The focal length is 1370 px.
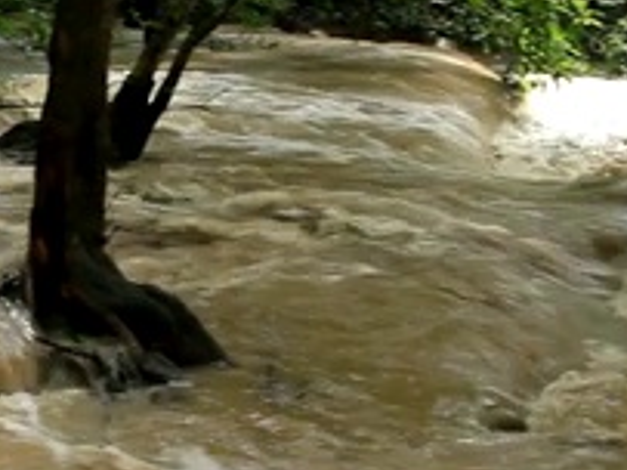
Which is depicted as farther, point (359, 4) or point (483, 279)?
point (359, 4)

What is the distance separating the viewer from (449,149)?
1174 cm

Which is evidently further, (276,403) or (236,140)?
(236,140)

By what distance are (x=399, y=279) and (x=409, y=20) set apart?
9341mm

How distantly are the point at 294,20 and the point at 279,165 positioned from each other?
9.58m

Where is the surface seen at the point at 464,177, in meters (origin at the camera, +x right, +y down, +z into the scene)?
(1.11, -0.43, 10.29)

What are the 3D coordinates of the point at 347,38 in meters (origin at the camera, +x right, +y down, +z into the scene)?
(0.47, -2.77, 19.42)

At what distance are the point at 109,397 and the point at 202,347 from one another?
2.09ft

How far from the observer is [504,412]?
5.55 m

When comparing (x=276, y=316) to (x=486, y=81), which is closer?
(x=276, y=316)

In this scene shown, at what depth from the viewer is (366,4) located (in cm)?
1052

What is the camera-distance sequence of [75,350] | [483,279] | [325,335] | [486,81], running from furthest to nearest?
1. [486,81]
2. [483,279]
3. [325,335]
4. [75,350]

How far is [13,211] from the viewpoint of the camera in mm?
7627

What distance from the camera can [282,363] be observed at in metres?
5.70

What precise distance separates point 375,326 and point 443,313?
0.40 m

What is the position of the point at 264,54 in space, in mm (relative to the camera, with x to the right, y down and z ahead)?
(-616, -2228, 16868)

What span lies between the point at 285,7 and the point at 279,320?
3975 mm

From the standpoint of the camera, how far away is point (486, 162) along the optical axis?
1209 cm

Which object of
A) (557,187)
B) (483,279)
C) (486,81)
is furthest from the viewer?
(486,81)

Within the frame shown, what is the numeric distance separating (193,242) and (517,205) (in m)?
2.80

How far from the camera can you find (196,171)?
30.7 feet

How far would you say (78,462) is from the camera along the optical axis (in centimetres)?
442

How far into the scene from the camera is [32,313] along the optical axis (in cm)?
523
